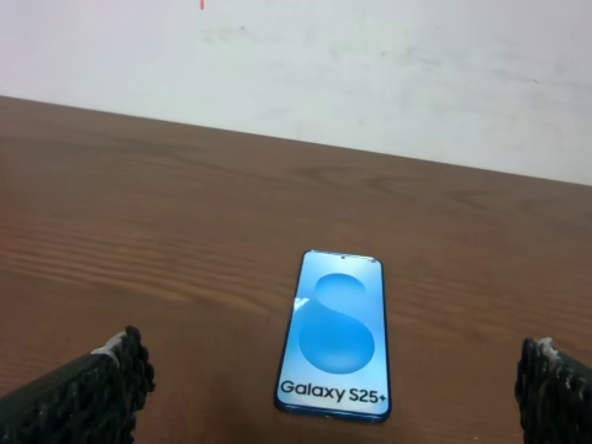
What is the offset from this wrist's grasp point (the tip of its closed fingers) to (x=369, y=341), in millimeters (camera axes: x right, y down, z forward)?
(46, 54, 196)

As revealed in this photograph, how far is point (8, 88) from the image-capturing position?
2.062 ft

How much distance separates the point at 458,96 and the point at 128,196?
0.439 metres

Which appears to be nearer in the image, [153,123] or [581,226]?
[581,226]

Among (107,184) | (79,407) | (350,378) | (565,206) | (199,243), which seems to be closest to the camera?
(79,407)

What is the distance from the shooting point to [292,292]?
339mm

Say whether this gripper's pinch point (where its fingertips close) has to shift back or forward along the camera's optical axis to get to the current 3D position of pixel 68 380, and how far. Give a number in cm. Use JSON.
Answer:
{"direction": "back", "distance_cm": 1.8}

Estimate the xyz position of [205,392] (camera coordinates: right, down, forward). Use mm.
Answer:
(-57, 108, 260)

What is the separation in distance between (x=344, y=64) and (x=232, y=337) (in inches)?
15.69

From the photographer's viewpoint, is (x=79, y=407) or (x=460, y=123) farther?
(x=460, y=123)

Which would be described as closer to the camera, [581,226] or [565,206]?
[581,226]

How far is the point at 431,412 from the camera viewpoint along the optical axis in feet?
0.838

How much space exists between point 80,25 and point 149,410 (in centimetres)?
53.1

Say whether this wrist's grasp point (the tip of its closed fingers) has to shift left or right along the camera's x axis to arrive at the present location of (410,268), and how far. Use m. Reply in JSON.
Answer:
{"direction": "right", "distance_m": 0.102}

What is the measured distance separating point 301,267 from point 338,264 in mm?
33

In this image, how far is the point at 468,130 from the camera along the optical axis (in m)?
0.562

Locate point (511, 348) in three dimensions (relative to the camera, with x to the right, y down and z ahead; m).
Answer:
(0.172, 0.101, 0.304)

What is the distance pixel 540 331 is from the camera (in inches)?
12.63

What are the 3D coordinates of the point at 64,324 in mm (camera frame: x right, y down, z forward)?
(-161, 72, 297)

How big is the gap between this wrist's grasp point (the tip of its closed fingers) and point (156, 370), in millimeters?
212

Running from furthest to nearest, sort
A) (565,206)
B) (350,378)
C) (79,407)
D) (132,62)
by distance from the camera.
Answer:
(132,62)
(565,206)
(350,378)
(79,407)

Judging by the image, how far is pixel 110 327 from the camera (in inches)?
11.74

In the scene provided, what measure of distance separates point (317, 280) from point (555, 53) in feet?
1.471

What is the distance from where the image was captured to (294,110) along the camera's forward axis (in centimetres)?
58.2

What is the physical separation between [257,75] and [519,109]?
0.373 m

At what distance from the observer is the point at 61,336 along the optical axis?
0.947 ft

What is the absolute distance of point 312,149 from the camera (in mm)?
585
